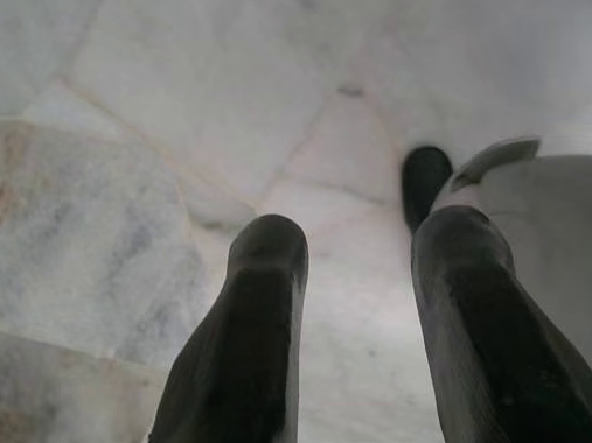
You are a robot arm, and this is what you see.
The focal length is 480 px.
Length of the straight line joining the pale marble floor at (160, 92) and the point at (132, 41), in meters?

about 0.070 meters

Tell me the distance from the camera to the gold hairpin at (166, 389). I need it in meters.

I can't find the gold hairpin in this picture.

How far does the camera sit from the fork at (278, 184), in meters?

I don't see a fork.

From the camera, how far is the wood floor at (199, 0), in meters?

No wood floor in view, so I can't say.

